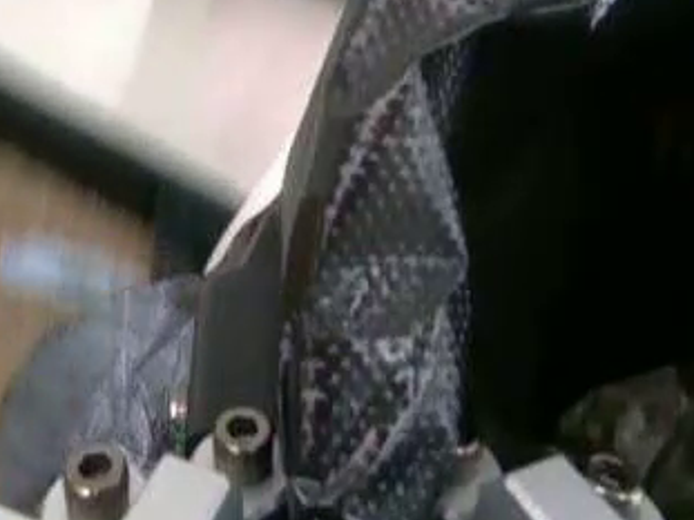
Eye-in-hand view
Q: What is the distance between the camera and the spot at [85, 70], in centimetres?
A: 42.9 centimeters
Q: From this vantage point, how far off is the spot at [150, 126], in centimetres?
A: 46.1 centimeters
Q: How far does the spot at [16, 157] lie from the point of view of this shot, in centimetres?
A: 45.9 centimeters
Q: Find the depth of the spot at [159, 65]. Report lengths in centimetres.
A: 43.2 centimeters
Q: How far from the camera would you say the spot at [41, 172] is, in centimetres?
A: 46.6 centimeters
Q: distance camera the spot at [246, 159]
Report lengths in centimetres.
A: 48.8 centimeters
